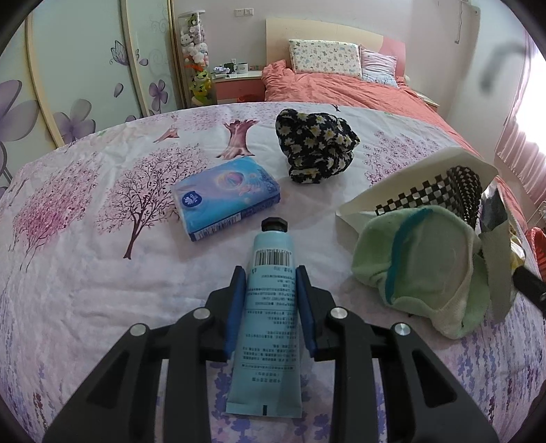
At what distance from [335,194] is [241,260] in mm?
94

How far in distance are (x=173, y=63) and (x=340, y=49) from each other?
1.462 m

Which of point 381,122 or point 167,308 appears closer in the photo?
point 167,308

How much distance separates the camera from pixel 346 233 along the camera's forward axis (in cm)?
14.5

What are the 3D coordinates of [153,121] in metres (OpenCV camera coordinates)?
(-0.196, -0.166, 0.284)

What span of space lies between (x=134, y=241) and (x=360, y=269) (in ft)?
0.516

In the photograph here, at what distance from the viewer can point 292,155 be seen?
0.526ft

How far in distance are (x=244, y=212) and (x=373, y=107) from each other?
1263 millimetres

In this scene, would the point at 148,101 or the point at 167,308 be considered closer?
the point at 167,308

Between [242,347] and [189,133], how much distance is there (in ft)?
0.821

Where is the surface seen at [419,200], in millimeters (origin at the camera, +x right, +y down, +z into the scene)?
(82, -12, 99)

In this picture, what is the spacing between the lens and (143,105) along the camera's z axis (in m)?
1.064

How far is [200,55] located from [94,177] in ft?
5.908

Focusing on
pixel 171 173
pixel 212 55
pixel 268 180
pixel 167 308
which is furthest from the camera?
pixel 212 55

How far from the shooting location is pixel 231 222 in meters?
0.143

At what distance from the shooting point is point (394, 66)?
1.425m

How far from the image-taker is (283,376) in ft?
0.245

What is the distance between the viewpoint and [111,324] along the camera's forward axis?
3.77 inches

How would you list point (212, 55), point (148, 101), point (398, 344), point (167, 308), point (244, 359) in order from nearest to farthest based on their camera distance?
point (398, 344) → point (244, 359) → point (167, 308) → point (148, 101) → point (212, 55)

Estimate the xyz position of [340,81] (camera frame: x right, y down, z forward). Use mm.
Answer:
(514, -1072, 1316)

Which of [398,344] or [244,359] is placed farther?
[244,359]

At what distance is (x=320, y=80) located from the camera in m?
1.270

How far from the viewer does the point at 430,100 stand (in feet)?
5.236
